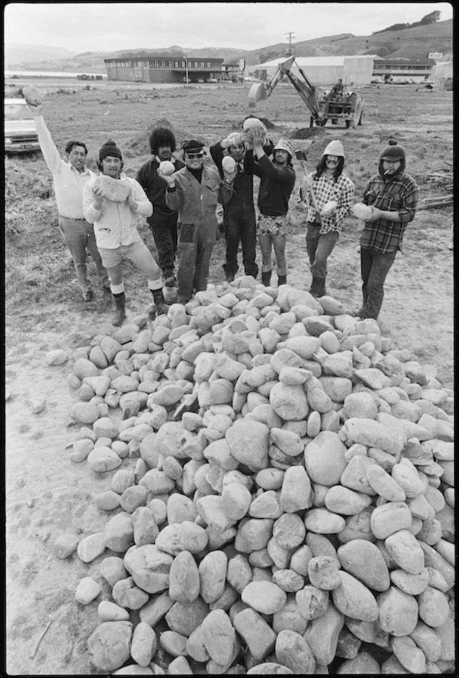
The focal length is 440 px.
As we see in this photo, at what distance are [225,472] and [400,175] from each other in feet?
9.42

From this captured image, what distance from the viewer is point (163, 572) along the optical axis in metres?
2.16

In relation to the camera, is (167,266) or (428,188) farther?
(428,188)

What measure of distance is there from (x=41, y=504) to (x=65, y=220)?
9.45 feet

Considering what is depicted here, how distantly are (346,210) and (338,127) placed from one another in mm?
16359

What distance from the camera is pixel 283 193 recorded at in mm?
4211

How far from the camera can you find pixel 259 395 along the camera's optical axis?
2.62 meters

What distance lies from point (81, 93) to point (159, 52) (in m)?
43.2

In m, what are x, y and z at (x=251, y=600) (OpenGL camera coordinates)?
(0.10, -1.20, -2.00)

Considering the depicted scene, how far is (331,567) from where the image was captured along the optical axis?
1.95 m

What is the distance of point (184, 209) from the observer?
3.97m

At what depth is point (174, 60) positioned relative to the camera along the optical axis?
52.4 m

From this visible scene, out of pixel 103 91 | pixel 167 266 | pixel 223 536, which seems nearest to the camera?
pixel 223 536

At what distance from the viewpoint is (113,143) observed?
3.83 metres

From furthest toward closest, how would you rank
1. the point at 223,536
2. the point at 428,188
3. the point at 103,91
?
the point at 103,91, the point at 428,188, the point at 223,536

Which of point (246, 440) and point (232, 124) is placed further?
point (232, 124)

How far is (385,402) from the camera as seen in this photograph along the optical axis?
8.65 ft

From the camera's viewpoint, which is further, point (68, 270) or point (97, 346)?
point (68, 270)

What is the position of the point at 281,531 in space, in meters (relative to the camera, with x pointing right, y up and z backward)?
(0.25, -0.94, -2.12)

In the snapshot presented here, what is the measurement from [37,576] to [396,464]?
199 centimetres

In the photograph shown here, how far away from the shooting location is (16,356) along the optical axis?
4.05 meters

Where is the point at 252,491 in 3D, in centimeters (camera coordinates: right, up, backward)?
(12, -83, -236)

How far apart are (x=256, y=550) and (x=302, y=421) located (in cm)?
69
